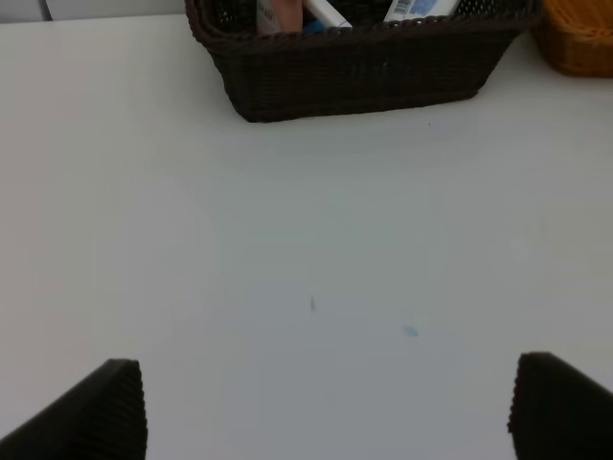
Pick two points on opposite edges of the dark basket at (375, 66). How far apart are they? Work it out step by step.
Actual size ≈ 23.4 cm
Opposite edges: (214, 60), (498, 60)
Size in the image = 498 - 214 = 284 px
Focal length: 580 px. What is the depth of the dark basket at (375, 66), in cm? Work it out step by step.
Depth = focal length × actual size / size in the image = 580 × 23.4 / 284 = 47.8 cm
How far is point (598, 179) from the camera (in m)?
0.472
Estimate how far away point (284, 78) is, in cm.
45.8
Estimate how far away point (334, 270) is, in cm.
40.6
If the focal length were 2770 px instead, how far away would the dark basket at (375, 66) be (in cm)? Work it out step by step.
Depth = focal length × actual size / size in the image = 2770 × 23.4 / 284 = 228.2 cm
